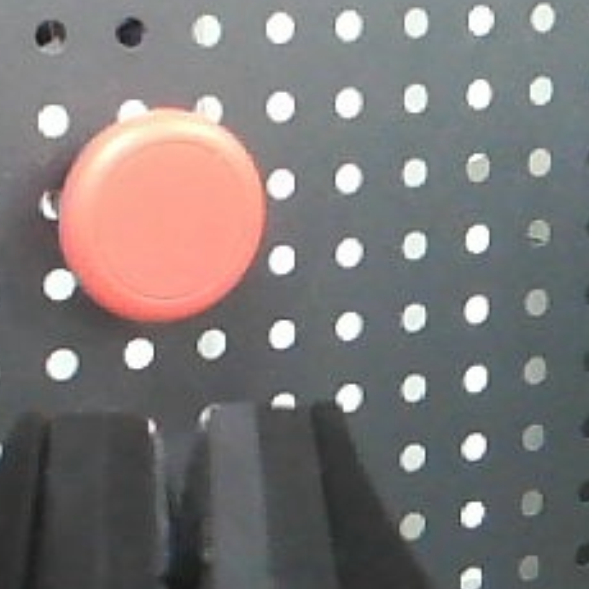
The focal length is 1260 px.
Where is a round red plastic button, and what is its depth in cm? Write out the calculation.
Position in the image: (162, 213)
Opposite edges: (162, 111), (162, 321)
Size in the image = 321 - 111 = 210 px
True size ≈ 4.0 cm
Depth = focal length * true size / size in the image = 1260 * 4.0 / 210 = 24.0 cm
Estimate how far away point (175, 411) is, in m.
0.257
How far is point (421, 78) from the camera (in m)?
0.263
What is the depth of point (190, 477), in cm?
10.5
